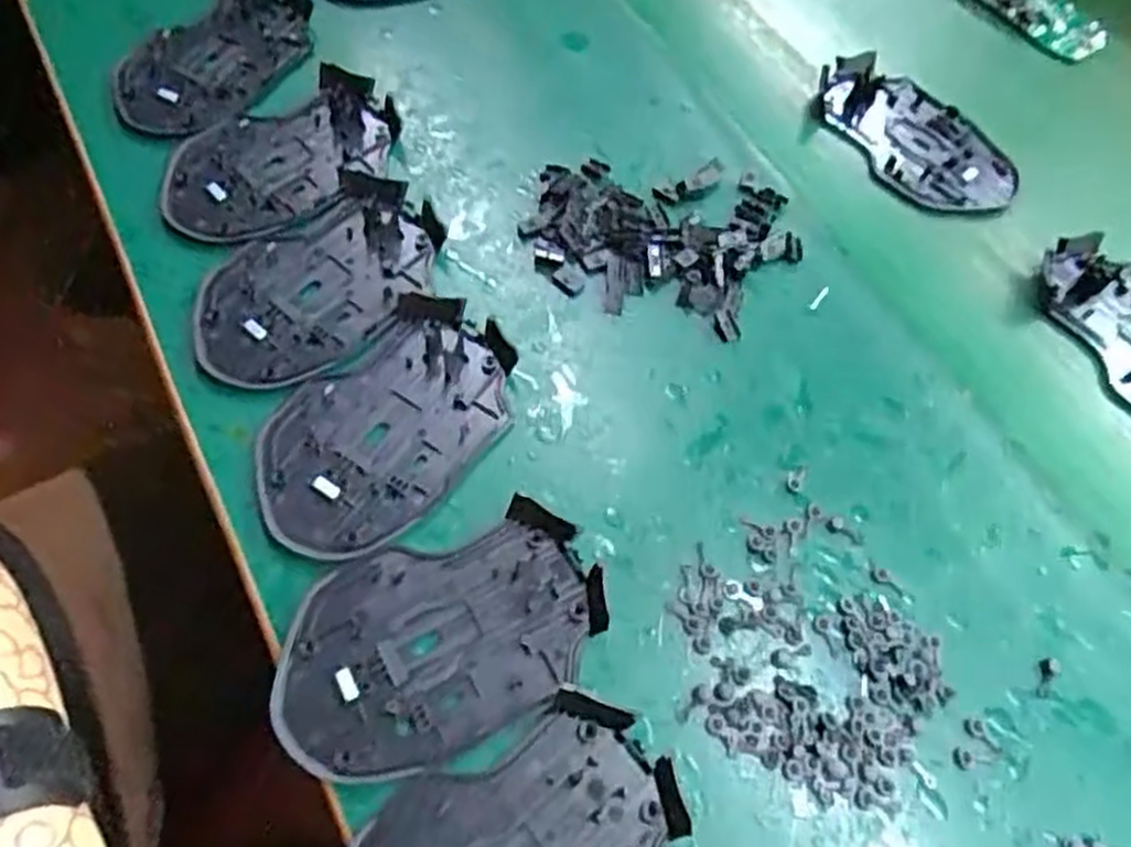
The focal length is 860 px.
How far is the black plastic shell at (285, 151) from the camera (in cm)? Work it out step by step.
Opposite edges: (167, 223), (392, 97)
True span ~ 12.4 cm
Apparent span = sqrt((392 - 167)**2 + (223 - 97)**2) = 258 px
Distance from the camera = focal length * true span / apparent span = 860 * 12.4 / 258 = 41.3 cm
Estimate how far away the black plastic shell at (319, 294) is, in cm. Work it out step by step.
Opposite edges: (202, 371), (431, 203)
True span ~ 12.5 cm
Apparent span = sqrt((431 - 202)**2 + (371 - 203)**2) = 284 px
Distance from the camera = focal length * true span / apparent span = 860 * 12.5 / 284 = 37.9 cm
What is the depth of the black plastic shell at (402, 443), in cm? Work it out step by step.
Opposite edges: (267, 532), (500, 329)
True span ~ 12.3 cm
Apparent span = sqrt((500 - 267)**2 + (532 - 329)**2) = 309 px
Distance from the camera = focal length * true span / apparent span = 860 * 12.3 / 309 = 34.2 cm
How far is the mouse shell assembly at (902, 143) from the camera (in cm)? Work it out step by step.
Opposite edges: (819, 75), (1010, 206)
True span ~ 12.4 cm
Apparent span = sqrt((1010 - 819)**2 + (206 - 75)**2) = 232 px
Distance from the camera = focal length * true span / apparent span = 860 * 12.4 / 232 = 46.0 cm
